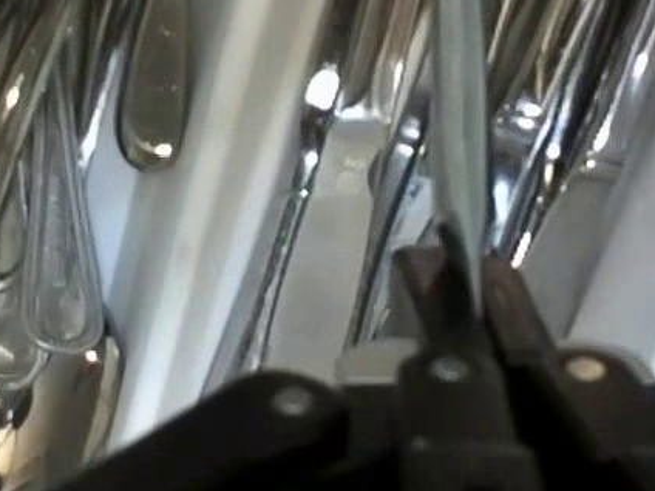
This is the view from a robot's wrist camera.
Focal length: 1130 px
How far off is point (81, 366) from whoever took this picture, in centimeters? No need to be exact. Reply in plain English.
The distance between the lens and point (81, 366) is 26 cm.
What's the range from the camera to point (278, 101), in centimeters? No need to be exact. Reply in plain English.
The z-distance from the camera to point (278, 101) is 22 cm.
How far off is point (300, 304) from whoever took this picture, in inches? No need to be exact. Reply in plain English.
In camera coordinates, point (300, 304) has a depth of 10 in.
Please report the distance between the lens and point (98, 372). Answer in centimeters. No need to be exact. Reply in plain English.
The camera sees point (98, 372) at a depth of 26 cm.
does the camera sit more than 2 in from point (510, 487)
yes
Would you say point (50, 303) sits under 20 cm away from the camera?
no
